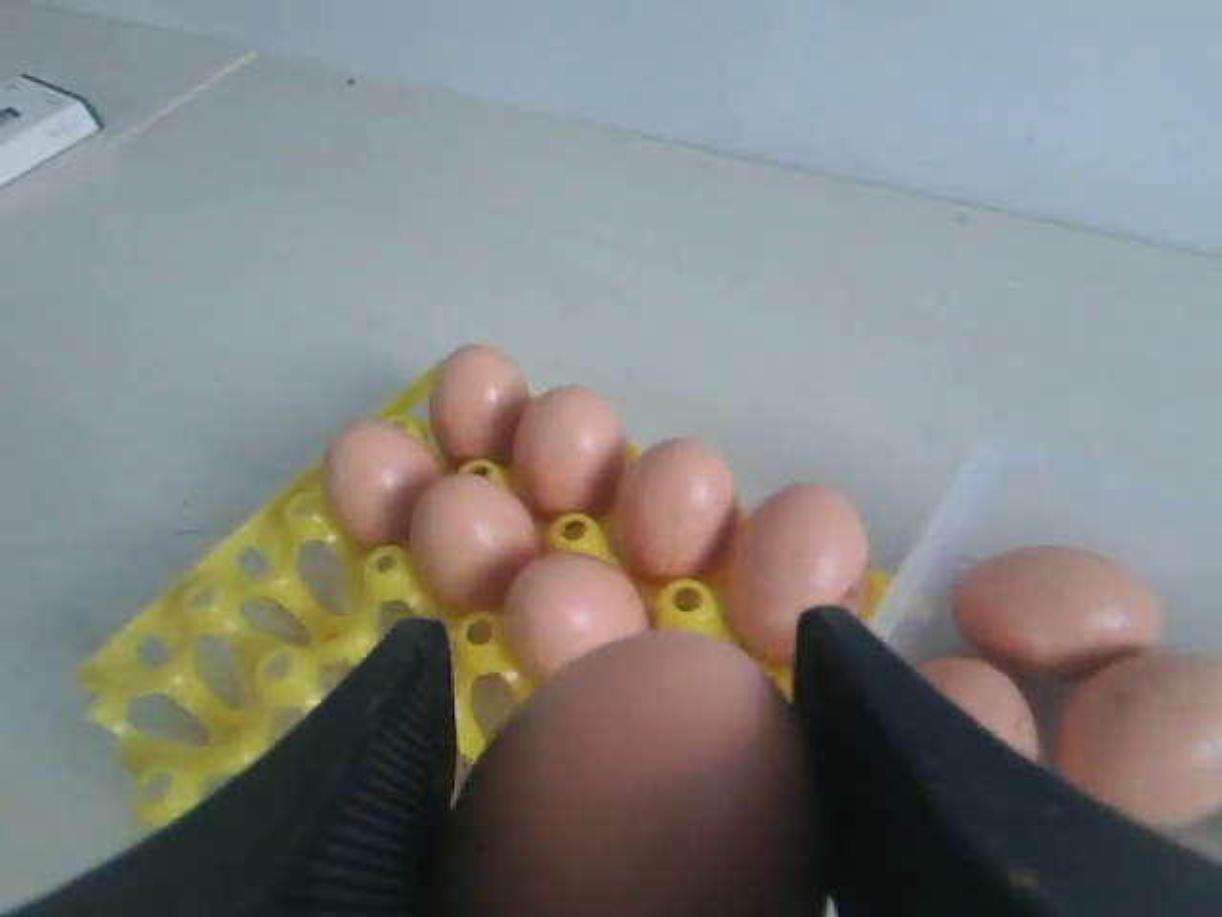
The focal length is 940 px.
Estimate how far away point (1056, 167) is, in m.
0.46
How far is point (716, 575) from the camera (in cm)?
31.8
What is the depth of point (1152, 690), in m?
0.26
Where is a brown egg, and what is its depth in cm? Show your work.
Pixel: (1051, 610)
Endpoints: (1039, 673), (1074, 548)
Apparent size = sqrt((1074 - 1039)^2 + (673 - 548)^2) = 130 px
Real size ≈ 4.0 cm
Depth = focal length * real size / apparent size = 940 * 4.0 / 130 = 28.9 cm
